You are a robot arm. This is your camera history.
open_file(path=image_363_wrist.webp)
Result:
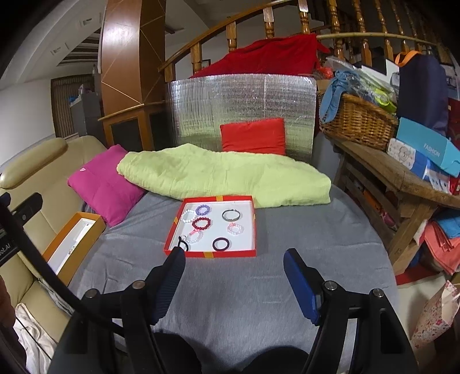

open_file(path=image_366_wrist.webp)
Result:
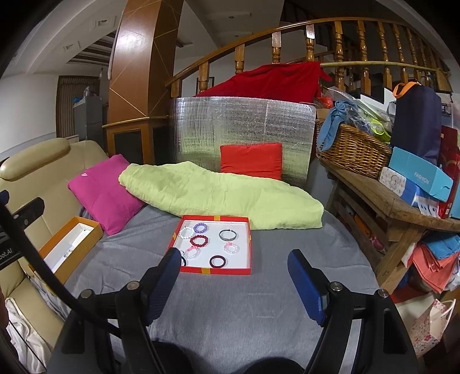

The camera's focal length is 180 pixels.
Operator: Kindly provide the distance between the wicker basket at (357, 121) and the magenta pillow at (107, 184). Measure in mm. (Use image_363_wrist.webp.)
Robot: I get 1130 mm.
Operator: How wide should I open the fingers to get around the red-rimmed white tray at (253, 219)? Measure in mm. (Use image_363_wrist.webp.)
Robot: Around 278 mm across.
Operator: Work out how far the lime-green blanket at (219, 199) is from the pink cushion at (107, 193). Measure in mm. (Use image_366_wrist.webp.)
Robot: My estimate is 510 mm.
